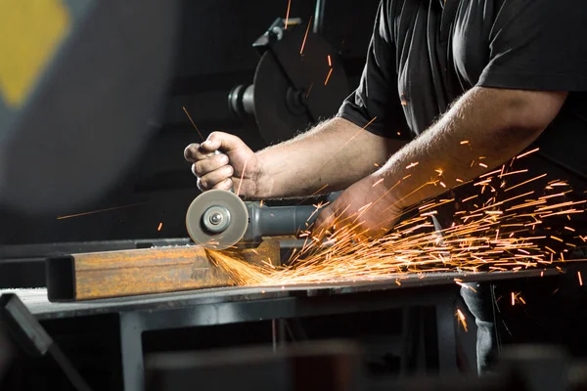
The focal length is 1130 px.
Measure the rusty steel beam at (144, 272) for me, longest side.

In real life, the rusty steel beam at (144, 272) is about 0.4 m long.

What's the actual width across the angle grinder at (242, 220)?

The physical width of the angle grinder at (242, 220) comes out to 0.1 m.

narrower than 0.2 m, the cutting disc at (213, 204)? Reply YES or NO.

YES

